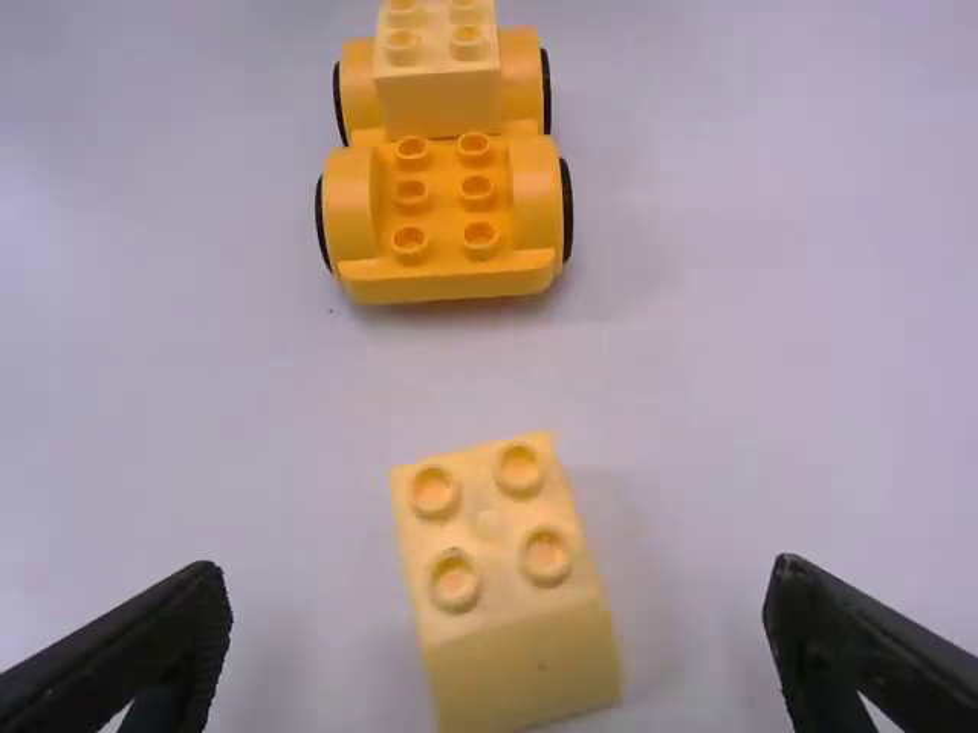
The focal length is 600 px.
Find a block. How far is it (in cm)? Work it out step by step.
Position in the image: (500, 573)
Edge pixels: (415, 608), (593, 564)
Span in the image = √((593 - 415)² + (608 - 564)²) = 183 px
True span ≈ 2.9 cm
Distance from the camera = focal length · true span / span in the image = 600 · 2.9 / 183 = 9.5 cm
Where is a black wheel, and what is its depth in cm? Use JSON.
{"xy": [321, 229], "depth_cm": 14.2}
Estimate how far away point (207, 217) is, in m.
0.178
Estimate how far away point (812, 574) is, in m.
0.083
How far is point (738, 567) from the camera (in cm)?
12.0
